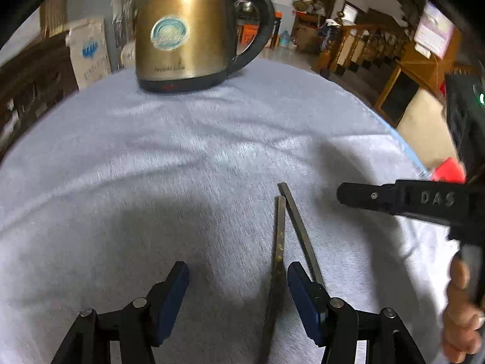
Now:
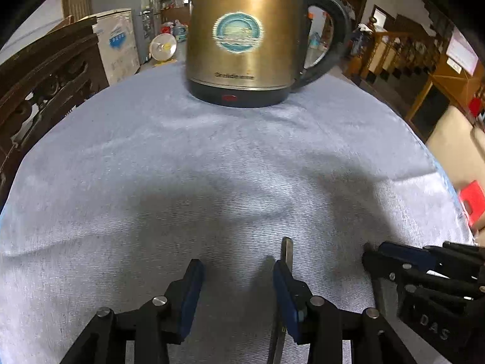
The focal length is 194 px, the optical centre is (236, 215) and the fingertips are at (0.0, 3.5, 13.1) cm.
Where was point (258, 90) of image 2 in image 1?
[190, 77]
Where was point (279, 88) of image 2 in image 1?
[211, 73]
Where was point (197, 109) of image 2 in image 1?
[143, 99]
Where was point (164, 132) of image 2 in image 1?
[114, 120]
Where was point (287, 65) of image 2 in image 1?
[216, 53]
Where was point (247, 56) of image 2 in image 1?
[178, 51]
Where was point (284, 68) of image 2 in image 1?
[213, 56]
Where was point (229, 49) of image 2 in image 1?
[162, 48]
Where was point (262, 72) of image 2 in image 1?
[193, 62]
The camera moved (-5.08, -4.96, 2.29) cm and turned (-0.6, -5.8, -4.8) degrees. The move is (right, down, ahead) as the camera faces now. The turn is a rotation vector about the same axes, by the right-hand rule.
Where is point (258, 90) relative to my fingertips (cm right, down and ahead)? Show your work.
In image 1: (190, 77)
Lens distortion: too large to triangulate
Depth by eye ≈ 19.1 cm
Right of the camera ≈ 2.5 cm
Down from the camera ≈ -14.6 cm
From the fingertips = (right, down, depth) − fingertips = (2.5, -14.6, 19.1) − (0.0, 3.5, 13.1) = (2.5, -18.1, 6.0) cm
Between the fingers? no
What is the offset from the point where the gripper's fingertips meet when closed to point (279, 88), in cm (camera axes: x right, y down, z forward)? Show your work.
In image 1: (211, 73)
Lens distortion: too large to triangulate
Depth by eye ≈ 19.8 cm
Right of the camera ≈ 5.4 cm
Down from the camera ≈ -15.7 cm
From the fingertips = (right, down, depth) − fingertips = (5.4, -15.7, 19.8) − (0.0, 3.5, 13.1) = (5.4, -19.2, 6.7) cm
Between the fingers? no
